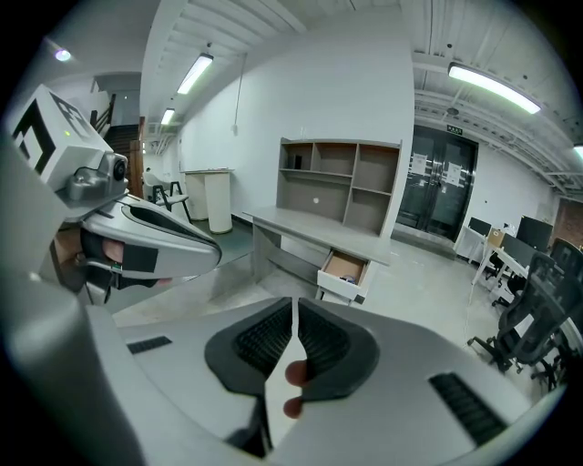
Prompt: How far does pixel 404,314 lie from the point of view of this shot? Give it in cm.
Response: 97.1 centimeters

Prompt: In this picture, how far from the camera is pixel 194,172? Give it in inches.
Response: 56.1 inches

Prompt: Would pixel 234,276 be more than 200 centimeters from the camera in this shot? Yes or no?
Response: no

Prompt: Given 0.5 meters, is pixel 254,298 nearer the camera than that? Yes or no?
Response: no

